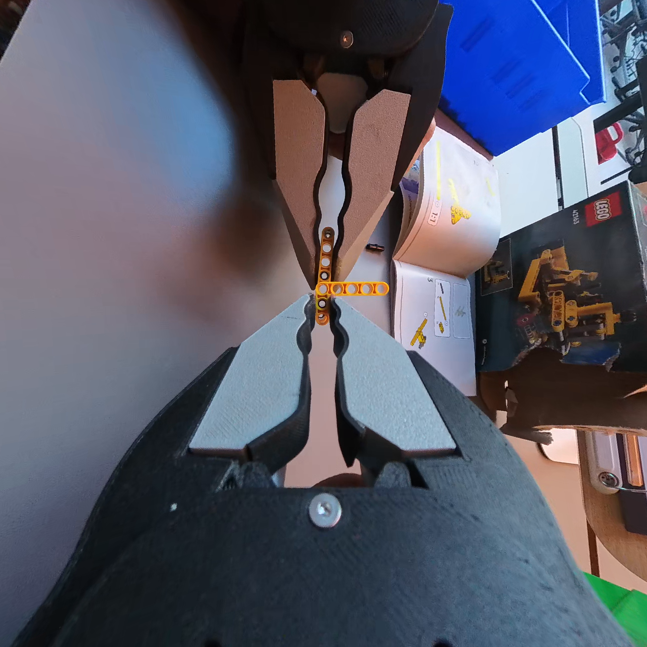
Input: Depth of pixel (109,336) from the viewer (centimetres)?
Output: 14.2 cm
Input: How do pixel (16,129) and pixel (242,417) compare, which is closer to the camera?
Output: pixel (242,417)
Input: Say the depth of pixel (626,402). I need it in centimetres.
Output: 18.7 cm
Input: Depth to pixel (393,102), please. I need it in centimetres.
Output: 12.6 cm
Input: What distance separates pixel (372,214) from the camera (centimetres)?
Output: 14.3 cm
